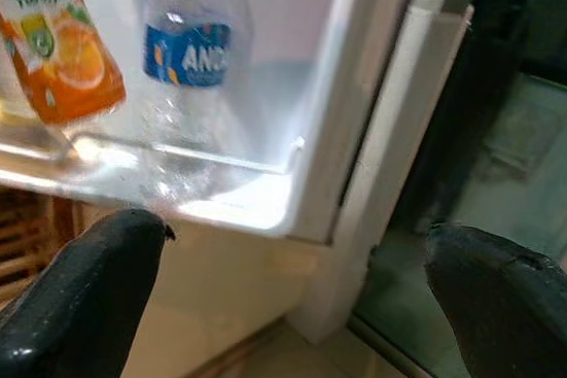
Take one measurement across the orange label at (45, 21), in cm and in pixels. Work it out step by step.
True span ~ 5.0 cm
Opposite edges: (4, 43), (83, 2)
Span in the image = sqrt((83 - 4)**2 + (43 - 2)**2) = 89 px
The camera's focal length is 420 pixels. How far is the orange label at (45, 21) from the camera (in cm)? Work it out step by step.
Depth = focal length * true span / span in the image = 420 * 5.0 / 89 = 23.6 cm
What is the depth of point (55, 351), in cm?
5.7
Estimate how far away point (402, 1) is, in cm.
24.2
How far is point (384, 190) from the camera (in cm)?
83.4
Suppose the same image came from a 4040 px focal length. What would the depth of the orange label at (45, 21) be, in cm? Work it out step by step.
Depth = focal length * true span / span in the image = 4040 * 5.0 / 89 = 227.0 cm
